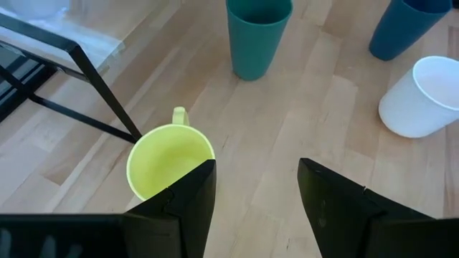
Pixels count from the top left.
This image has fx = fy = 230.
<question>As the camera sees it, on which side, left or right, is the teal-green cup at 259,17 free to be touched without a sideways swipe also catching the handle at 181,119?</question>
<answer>right</answer>
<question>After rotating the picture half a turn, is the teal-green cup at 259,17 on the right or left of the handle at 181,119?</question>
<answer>left</answer>
